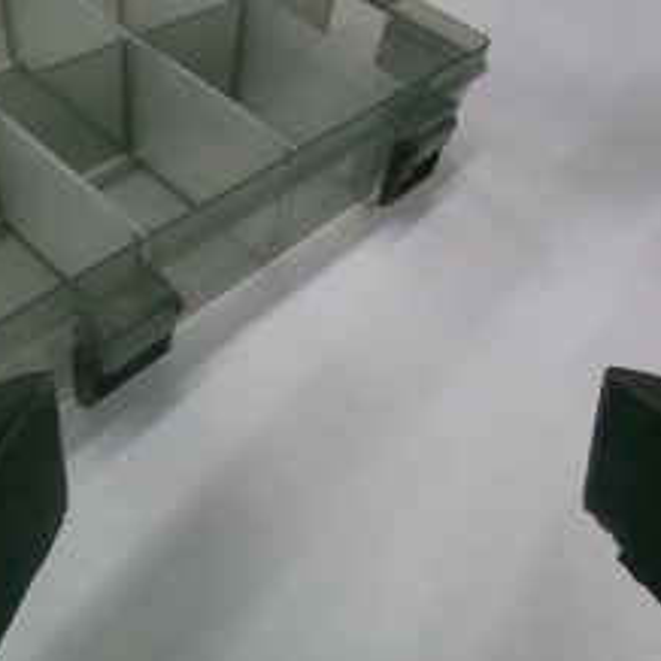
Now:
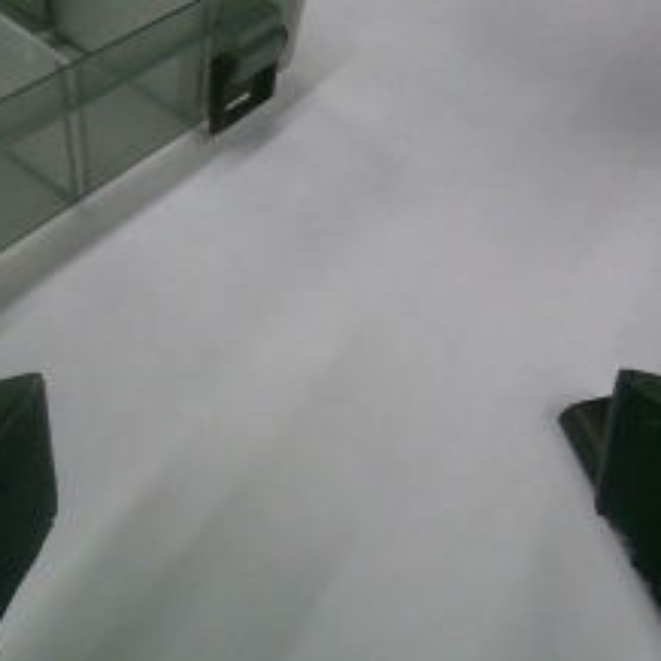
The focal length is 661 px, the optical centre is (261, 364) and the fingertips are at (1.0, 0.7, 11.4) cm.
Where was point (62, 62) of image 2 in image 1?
[290, 148]
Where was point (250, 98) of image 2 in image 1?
[411, 177]
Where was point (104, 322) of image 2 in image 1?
[294, 372]
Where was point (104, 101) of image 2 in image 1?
[312, 181]
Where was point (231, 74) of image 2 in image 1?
[410, 158]
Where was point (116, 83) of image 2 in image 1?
[324, 166]
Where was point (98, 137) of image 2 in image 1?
[297, 211]
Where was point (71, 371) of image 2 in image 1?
[267, 409]
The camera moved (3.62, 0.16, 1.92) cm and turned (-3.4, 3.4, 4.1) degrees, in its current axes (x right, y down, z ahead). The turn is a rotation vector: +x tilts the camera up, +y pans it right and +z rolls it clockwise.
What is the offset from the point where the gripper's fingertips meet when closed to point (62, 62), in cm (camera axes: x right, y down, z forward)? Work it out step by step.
In image 1: (290, 148)
Lens distortion: small
Corrected for the turn = (290, 148) rotated by (3.4, -3.4, -4.1) degrees = (234, 104)
Disparity in x = 234 - 62 = 172 px
Pixels from centre = 234 - 261 = -27 px
Depth = (focal length * move right - pixels from centre * move ahead) / disparity = (661 * 3.62 - (-27) * 1.92) / 172 = (2392.82 - (-51.84)) / 172 = 2444.66 / 172 = 14.2 cm
Right of the camera = (x - centre x) * depth / focal length = (62 - 261) * 14.2 / 661 = -4.3 cm
Down from the camera = (y - centre y) * depth / focal length = (62 - 364) * 14.2 / 661 = -6.5 cm
From the fingertips = (right, down, depth) - fingertips = (-4.3, -6.5, 14.2) - (1.0, 0.7, 11.4) = (-5.3, -7.2, 2.8) cm
Is that point where the fingertips would close? no
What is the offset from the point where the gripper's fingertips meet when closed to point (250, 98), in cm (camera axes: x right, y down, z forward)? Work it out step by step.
In image 1: (411, 177)
Lens distortion: small
Corrected for the turn = (411, 177) rotated by (3.4, -3.4, -4.1) degrees = (358, 127)
Disparity in x = 358 - 250 = 108 px
Pixels from centre = 358 - 261 = 97 px
Depth = (focal length * move right - pixels from centre * move ahead) / disparity = (661 * 3.62 - 97 * 1.92) / 108 = (2392.82 - 186.24) / 108 = 2206.58 / 108 = 20.4 cm
Right of the camera = (x - centre x) * depth / focal length = (250 - 261) * 20.4 / 661 = -0.3 cm
Down from the camera = (y - centre y) * depth / focal length = (98 - 364) * 20.4 / 661 = -8.2 cm
From the fingertips = (right, down, depth) - fingertips = (-0.3, -8.2, 20.4) - (1.0, 0.7, 11.4) = (-1.3, -8.9, 9.0) cm
Is that point where the fingertips would close? no
